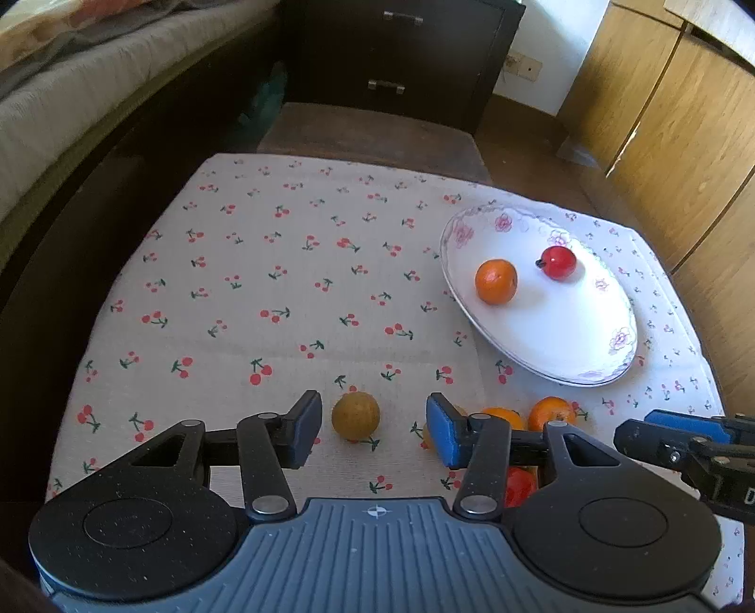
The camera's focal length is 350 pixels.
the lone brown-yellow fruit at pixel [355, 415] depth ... 0.176 meters
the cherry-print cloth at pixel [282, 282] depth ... 0.242 meters
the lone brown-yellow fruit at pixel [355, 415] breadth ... 0.025 meters
